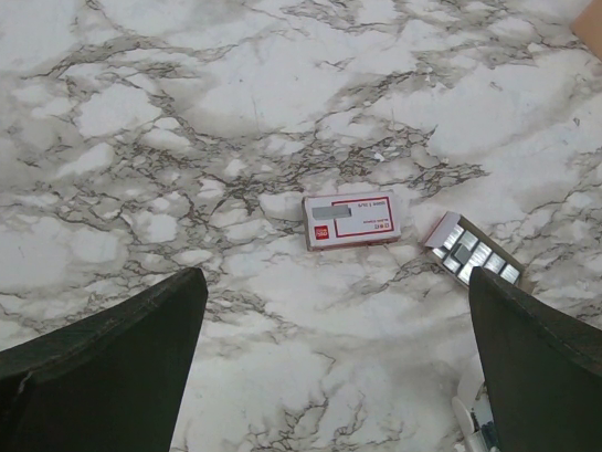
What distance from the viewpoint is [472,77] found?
0.398m

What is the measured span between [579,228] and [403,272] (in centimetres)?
15.6

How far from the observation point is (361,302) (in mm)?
347

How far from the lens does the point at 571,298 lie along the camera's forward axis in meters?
0.355

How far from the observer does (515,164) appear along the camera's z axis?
38.0 centimetres

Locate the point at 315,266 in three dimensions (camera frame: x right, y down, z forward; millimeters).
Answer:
(12, 30, 352)

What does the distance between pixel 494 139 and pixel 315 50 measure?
167 mm

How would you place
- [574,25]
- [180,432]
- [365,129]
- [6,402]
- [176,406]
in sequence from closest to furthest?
[6,402] → [176,406] → [180,432] → [365,129] → [574,25]

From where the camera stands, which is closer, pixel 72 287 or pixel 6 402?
pixel 6 402

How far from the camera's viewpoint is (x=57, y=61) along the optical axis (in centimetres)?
38.2

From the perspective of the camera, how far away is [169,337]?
0.124 metres

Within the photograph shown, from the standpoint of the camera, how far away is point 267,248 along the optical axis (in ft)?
1.162

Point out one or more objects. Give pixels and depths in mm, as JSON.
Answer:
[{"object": "red-and-white box", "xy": [351, 221], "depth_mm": 345}, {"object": "worktop", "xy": [162, 113], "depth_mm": 375}, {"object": "small open tray", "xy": [442, 230], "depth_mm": 357}]

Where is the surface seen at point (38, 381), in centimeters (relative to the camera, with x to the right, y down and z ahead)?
(-3.8, 2.3, 7.6)

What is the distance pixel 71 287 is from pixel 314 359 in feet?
0.561

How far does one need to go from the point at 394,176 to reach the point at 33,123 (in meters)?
0.269

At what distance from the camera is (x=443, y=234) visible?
355mm

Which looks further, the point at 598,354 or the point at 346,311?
the point at 346,311
